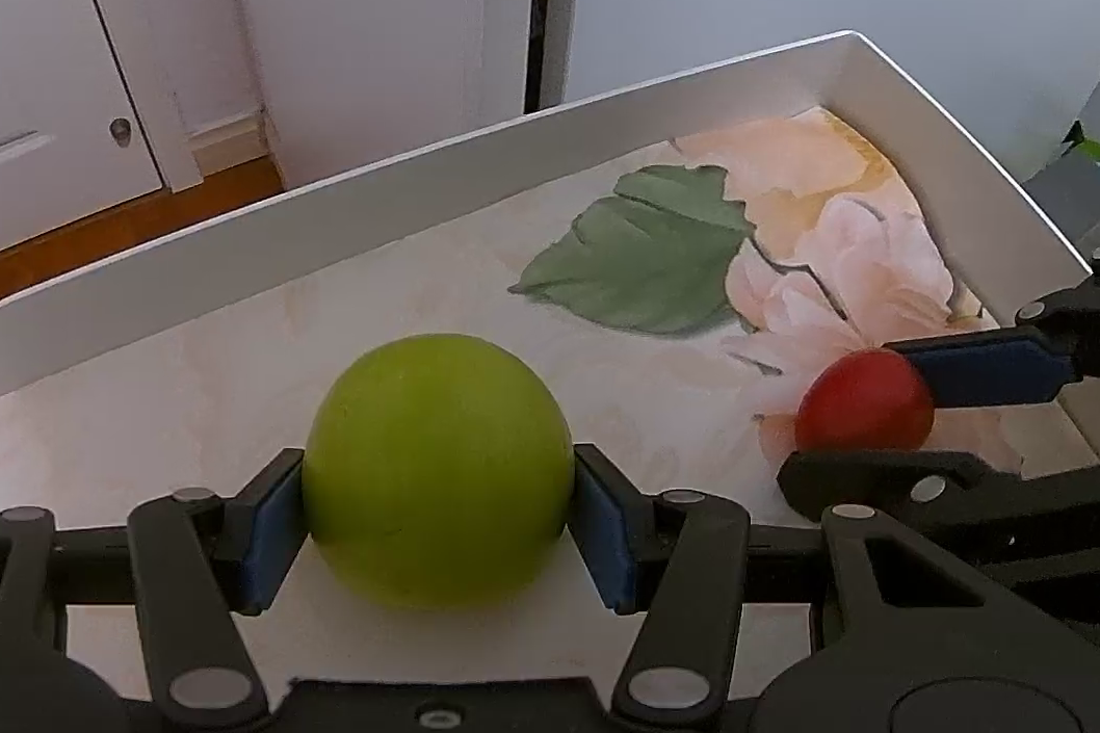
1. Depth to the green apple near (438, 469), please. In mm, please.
around 118 mm
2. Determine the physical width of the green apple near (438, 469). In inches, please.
around 1.8 in
